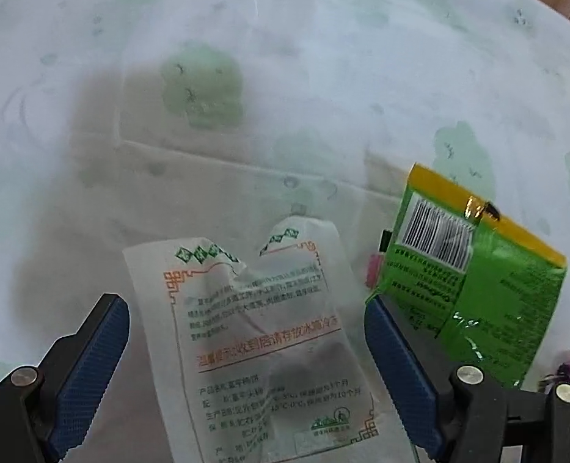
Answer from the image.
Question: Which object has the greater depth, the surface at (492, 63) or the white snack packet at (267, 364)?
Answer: surface at (492, 63)

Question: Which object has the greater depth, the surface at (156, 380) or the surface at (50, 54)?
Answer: surface at (50, 54)

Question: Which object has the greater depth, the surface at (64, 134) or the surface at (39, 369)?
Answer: surface at (64, 134)

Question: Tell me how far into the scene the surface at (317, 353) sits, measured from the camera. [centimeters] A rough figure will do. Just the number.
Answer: 12

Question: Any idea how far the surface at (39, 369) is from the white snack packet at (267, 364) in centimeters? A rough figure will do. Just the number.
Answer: 7

